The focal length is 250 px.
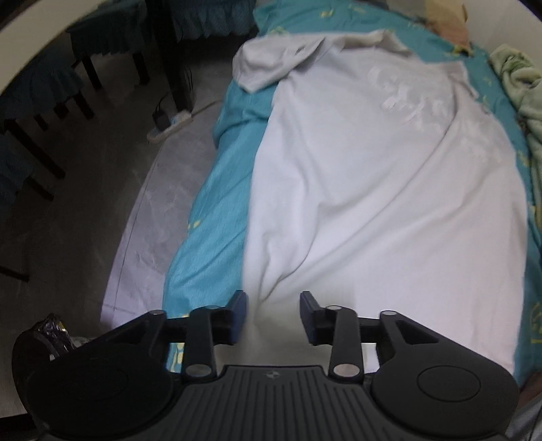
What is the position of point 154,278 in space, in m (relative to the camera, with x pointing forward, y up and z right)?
(0.665, -0.120, -0.341)

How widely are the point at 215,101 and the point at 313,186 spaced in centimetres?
84.5

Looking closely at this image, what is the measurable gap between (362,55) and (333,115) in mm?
222

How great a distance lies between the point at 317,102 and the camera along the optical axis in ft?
1.11

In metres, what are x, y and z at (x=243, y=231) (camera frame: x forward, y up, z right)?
(0.286, 0.006, -0.034)

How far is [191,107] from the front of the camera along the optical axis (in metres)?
0.87

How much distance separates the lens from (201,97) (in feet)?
2.97

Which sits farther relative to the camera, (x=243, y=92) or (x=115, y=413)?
(x=243, y=92)

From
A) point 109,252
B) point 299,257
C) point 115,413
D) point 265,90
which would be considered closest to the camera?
point 115,413

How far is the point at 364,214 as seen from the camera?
0.870 ft

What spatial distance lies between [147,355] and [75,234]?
0.94 meters

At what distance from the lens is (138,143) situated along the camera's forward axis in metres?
0.82

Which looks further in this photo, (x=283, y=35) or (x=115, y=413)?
(x=283, y=35)

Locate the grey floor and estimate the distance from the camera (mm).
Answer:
[101, 190], 762 mm

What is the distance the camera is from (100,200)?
74.8 cm

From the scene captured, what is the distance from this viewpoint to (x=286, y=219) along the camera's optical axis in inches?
9.91

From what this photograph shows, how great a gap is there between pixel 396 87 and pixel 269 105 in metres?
0.23

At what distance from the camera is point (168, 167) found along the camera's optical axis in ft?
2.59
